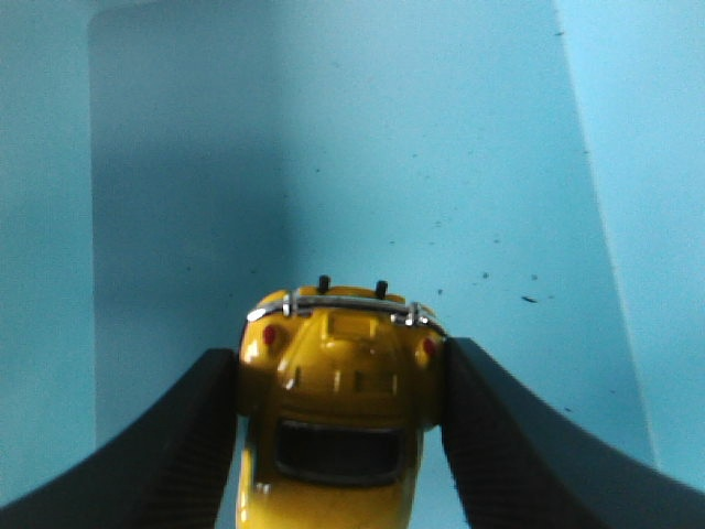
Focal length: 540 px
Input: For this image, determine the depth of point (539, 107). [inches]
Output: Depth: 9.3 inches.
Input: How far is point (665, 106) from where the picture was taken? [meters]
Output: Roughly 0.166 meters from the viewpoint.
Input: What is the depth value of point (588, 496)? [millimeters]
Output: Approximately 63 millimeters.
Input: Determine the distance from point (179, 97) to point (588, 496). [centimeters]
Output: They're about 25.3 centimeters apart.
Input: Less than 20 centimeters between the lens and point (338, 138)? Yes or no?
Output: No.
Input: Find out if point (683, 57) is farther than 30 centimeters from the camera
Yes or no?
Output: No.
